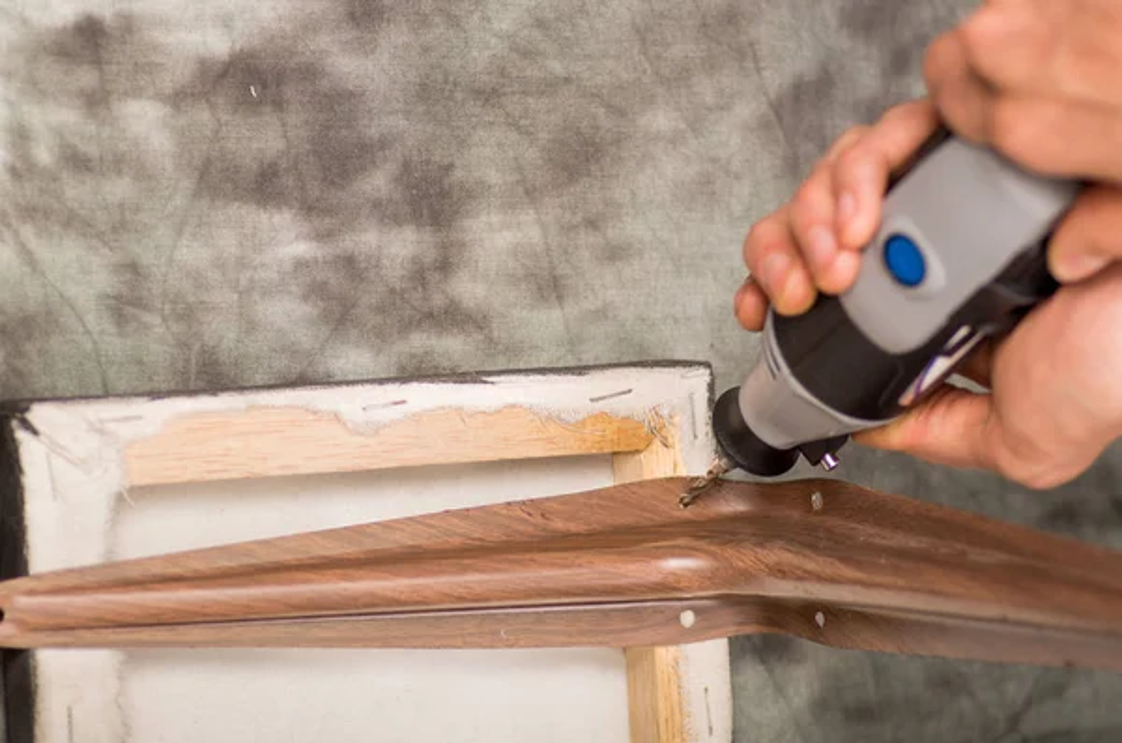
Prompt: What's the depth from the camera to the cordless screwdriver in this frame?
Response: In this image, the depth of the cordless screwdriver is roughly 18.5 inches.

